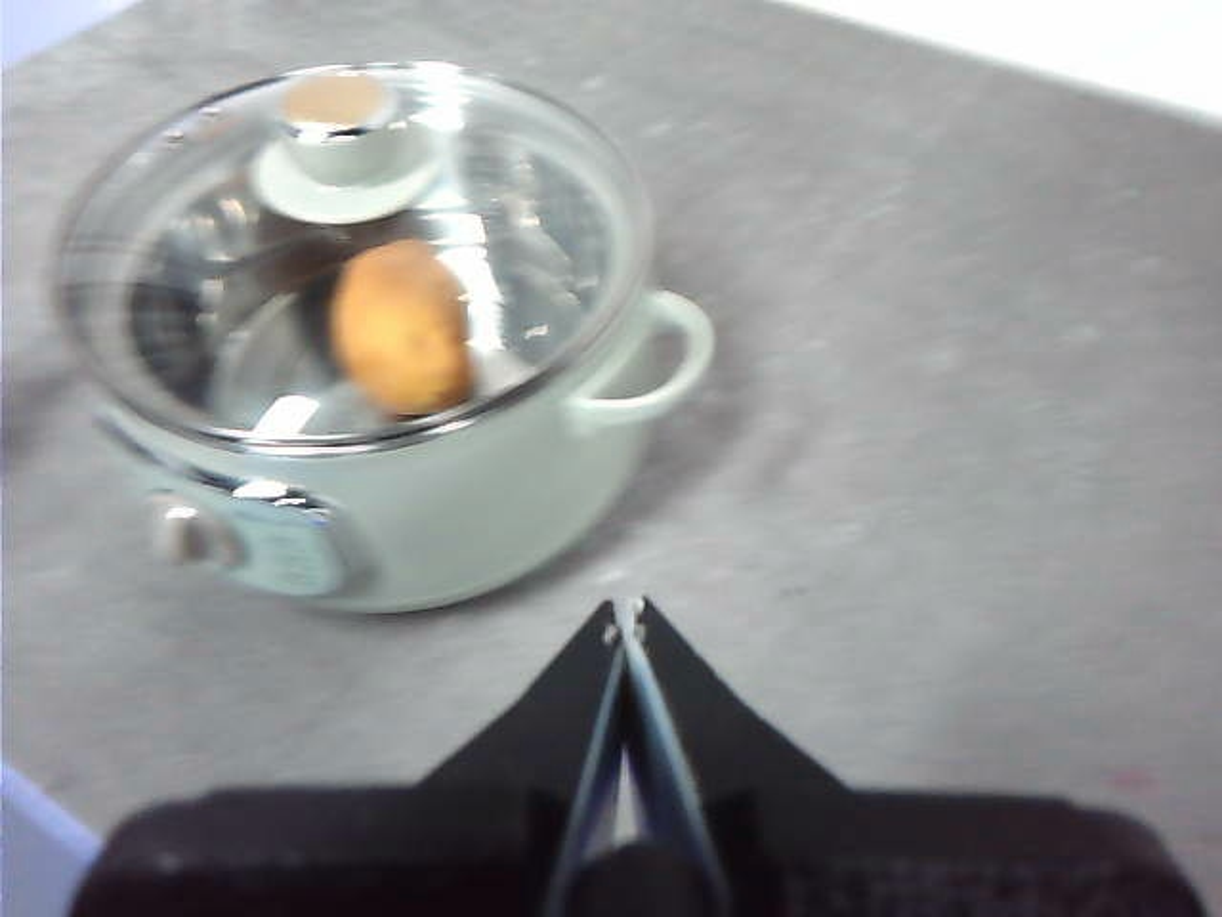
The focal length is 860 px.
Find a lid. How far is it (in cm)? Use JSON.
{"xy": [516, 209], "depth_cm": 44.1}
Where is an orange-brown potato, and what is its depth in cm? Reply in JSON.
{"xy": [403, 327], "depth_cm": 38.4}
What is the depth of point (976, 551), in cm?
42.8
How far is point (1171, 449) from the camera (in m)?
0.46
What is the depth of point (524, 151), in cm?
42.5
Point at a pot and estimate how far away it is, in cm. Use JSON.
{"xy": [440, 486], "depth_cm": 32.1}
